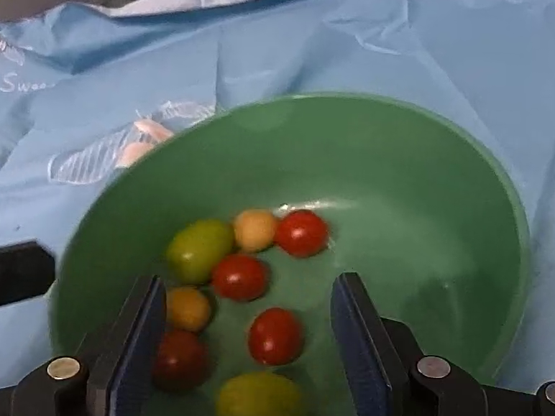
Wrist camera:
In camera coordinates, the yellow-green fruit at (262, 401) has a depth of 0.164 meters.
The green bowl sits 0.213 meters from the camera.
At its longest, the green fruit at (199, 250) measures roughly 0.044 meters.
Seen from the camera, the green fruit at (199, 250) lies at a depth of 0.249 meters.
The straight-line distance between the yellow-green fruit at (262, 401) and the green bowl at (435, 180) is 0.135 meters.
